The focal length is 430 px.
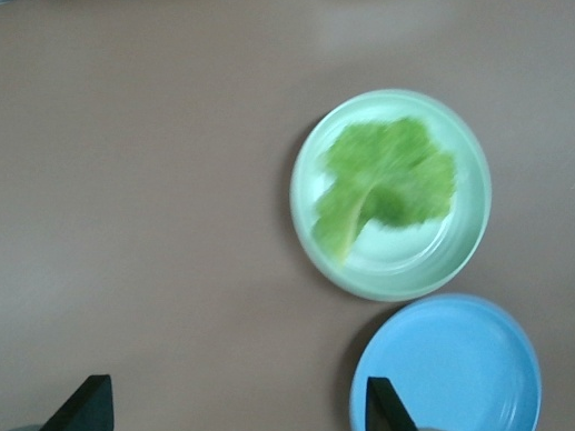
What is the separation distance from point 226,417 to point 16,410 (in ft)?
0.624

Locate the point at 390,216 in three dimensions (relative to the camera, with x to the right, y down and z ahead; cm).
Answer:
(10.2, 0.1, 43.2)

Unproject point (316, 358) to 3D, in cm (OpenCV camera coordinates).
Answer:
(2.8, 14.2, 42.1)

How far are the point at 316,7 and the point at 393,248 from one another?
255 millimetres

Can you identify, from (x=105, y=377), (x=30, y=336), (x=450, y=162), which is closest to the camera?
(x=105, y=377)

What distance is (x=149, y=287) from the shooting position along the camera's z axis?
1.297 feet

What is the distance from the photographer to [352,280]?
0.410 meters

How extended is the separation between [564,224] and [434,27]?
10.08 inches

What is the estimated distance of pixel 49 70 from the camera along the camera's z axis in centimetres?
39.1

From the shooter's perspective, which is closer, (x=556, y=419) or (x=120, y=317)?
(x=120, y=317)

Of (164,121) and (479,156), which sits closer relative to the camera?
(164,121)

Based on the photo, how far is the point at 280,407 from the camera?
41.1 centimetres

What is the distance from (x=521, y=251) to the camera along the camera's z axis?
47.1cm

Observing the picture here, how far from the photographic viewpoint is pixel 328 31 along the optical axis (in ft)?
1.461

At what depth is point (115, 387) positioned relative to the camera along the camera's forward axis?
0.383 meters

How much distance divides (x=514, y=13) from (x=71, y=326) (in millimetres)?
556

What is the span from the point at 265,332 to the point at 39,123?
0.941 feet

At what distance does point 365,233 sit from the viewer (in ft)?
1.419

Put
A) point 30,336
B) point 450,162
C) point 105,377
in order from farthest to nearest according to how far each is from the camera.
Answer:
1. point 450,162
2. point 30,336
3. point 105,377

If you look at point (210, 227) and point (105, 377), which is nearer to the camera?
point (105, 377)

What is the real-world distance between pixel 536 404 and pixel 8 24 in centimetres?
62.7

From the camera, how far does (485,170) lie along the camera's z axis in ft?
1.450

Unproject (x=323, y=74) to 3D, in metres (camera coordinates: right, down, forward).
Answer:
(0.035, -0.140, 0.442)
